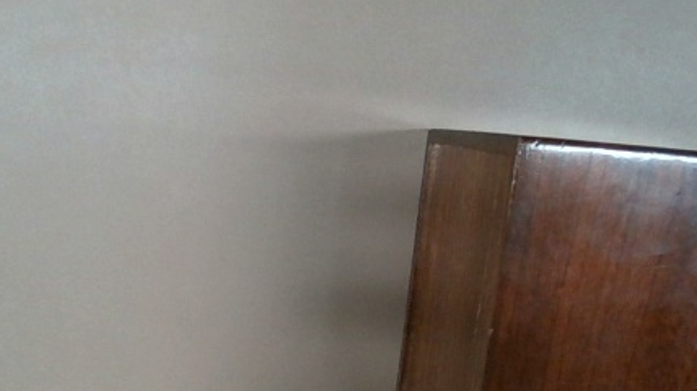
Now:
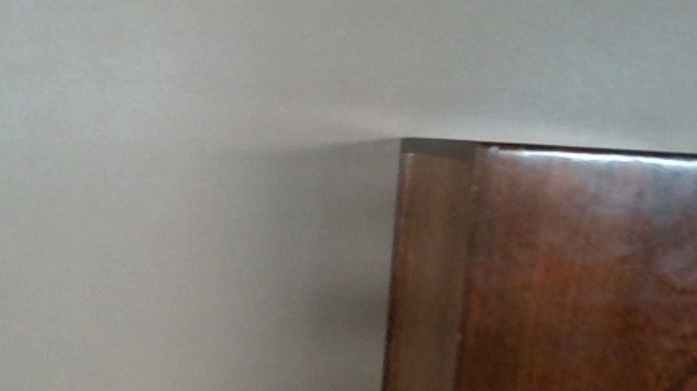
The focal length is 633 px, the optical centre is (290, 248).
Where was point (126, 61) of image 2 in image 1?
[153, 42]
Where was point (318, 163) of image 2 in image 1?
[343, 152]
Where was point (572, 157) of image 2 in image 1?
[612, 154]
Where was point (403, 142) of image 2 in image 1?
[430, 134]
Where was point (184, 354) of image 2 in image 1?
[202, 339]
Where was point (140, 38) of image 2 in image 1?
[169, 19]
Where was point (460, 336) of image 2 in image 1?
[491, 331]
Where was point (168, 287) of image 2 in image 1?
[188, 272]
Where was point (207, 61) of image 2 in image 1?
[236, 44]
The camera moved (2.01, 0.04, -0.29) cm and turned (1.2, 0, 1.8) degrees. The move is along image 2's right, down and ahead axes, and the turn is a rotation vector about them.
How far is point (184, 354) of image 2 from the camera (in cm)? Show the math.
Same point in image 1: (202, 339)
Lens distortion: small
Without the rotation = (202, 339) rotated by (-1.2, 0, -1.8) degrees = (205, 355)
Disparity in x = 205 - 184 = 21 px
Pixels from centre = 205 - 290 = -85 px
Depth = (focal length · move right - pixels from centre · move ahead) / disparity = (633 · 2.01 - (-85) · (-0.29)) / 21 = (1272.33 - 24.65) / 21 = 1247.68 / 21 = 59.4 cm
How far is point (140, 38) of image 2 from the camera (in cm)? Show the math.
Same point in image 1: (169, 19)
Lens distortion: small
Without the rotation = (169, 19) rotated by (-1.2, 0, -1.8) degrees = (163, 38)
Disparity in x = 163 - 140 = 23 px
Pixels from centre = 163 - 290 = -127 px
Depth = (focal length · move right - pixels from centre · move ahead) / disparity = (633 · 2.01 - (-127) · (-0.29)) / 23 = (1272.33 - 36.83) / 23 = 1235.5 / 23 = 53.7 cm
